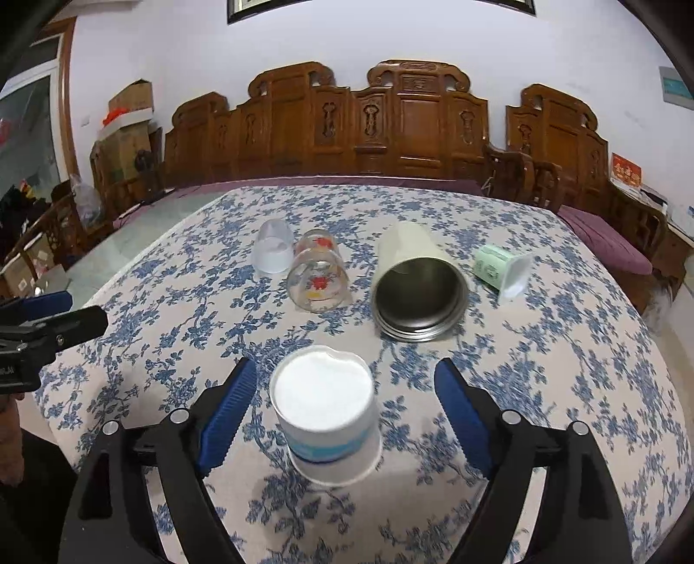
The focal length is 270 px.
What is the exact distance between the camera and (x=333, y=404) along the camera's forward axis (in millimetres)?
116

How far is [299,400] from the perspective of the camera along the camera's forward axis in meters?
0.12

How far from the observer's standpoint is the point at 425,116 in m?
1.06

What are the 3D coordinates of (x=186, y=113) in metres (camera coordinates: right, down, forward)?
(-1.095, -1.231, 1.290)

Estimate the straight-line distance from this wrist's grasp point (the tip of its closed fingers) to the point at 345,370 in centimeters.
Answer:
0.4

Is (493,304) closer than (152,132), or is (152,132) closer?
(493,304)

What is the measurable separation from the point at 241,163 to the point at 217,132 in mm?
304

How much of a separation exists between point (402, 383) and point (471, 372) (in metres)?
0.07

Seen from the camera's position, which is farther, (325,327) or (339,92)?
(339,92)

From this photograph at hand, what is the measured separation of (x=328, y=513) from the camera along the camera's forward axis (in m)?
0.13

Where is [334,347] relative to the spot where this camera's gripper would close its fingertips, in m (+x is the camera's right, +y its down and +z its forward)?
(-0.012, 0.016, 0.124)

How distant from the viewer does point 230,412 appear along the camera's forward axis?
0.08 meters

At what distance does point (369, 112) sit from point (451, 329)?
4.176 feet

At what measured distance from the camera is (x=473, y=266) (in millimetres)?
356

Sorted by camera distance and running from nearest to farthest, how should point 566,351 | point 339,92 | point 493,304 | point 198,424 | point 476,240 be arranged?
point 198,424
point 566,351
point 493,304
point 476,240
point 339,92

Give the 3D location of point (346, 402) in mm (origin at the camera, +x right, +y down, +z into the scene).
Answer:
(1, 51, 117)

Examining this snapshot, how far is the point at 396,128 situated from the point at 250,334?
1.26 meters

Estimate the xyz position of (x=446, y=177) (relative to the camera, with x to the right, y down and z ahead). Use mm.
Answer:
(496, -566, 1160)

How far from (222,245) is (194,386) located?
29.8 cm

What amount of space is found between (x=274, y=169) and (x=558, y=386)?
60.06 inches

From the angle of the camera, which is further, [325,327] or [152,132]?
[152,132]

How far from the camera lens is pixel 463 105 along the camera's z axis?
97.9 cm

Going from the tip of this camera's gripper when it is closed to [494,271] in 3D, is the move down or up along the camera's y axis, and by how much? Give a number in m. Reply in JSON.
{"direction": "up", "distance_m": 0.062}

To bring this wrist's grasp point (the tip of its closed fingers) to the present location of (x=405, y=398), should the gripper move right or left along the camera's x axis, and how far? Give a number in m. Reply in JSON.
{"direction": "right", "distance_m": 0.048}

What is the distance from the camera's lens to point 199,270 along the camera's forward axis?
383 millimetres

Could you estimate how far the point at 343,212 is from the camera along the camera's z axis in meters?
0.53

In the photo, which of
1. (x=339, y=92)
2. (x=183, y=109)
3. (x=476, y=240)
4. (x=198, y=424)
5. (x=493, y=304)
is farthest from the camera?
(x=183, y=109)
